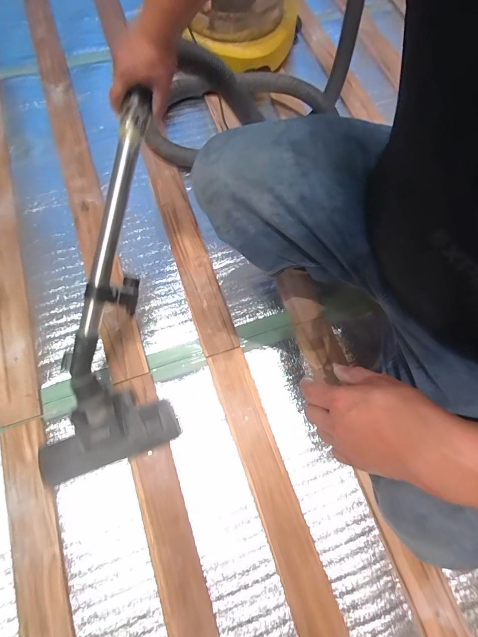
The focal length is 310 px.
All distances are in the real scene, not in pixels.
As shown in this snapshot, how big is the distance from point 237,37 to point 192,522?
48.79 inches

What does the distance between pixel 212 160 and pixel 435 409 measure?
0.366 meters

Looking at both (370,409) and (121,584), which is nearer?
(370,409)

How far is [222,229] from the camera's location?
0.438 m

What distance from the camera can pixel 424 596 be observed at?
22.09 inches

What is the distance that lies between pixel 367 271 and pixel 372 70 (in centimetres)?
100.0

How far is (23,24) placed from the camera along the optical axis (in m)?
1.039

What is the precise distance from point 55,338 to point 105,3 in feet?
3.917

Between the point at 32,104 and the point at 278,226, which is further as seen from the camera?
the point at 32,104

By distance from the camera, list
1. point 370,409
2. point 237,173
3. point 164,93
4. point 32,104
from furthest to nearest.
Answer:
1. point 32,104
2. point 164,93
3. point 237,173
4. point 370,409

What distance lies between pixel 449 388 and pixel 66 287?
2.511 ft

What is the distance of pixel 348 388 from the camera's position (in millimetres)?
290

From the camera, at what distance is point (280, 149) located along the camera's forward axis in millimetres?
385

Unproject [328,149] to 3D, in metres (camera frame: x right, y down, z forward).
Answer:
(0.116, -0.220, 0.397)

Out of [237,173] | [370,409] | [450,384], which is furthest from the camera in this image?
[237,173]

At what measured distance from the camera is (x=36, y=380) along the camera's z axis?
0.652 m

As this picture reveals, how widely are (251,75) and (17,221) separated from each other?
780 mm

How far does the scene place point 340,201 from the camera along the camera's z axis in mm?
404

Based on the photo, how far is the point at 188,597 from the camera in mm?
537

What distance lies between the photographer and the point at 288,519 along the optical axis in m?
0.561

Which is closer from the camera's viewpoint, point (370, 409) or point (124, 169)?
point (370, 409)

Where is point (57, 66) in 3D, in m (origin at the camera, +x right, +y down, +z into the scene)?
(-0.558, -0.776, 0.943)

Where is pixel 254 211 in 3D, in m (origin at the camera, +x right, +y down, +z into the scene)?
(0.020, -0.142, 0.407)
